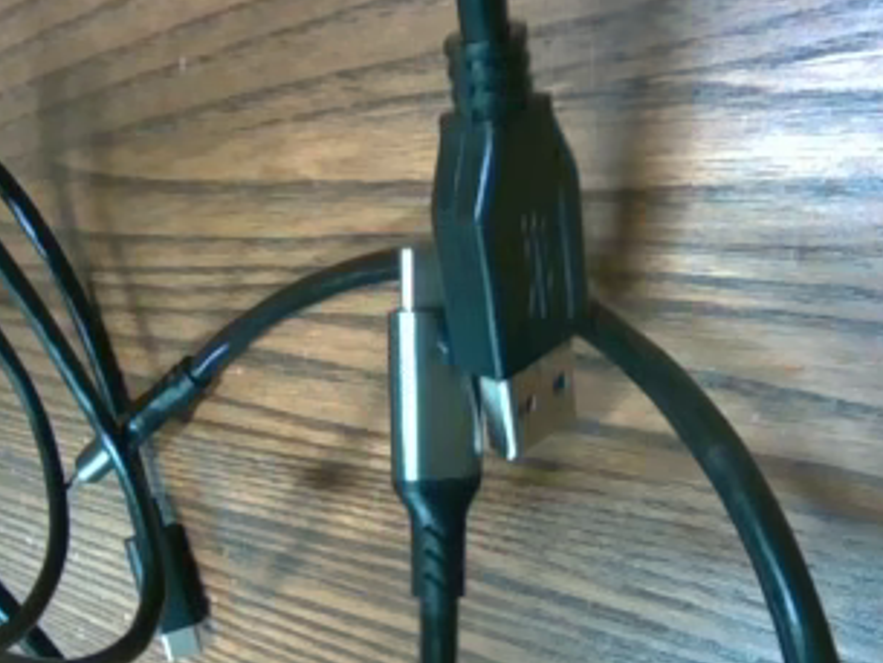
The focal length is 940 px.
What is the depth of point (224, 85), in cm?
16.2
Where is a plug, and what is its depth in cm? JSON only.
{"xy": [505, 189], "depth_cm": 9.2}
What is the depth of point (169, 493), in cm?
20.6
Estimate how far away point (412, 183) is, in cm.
14.3
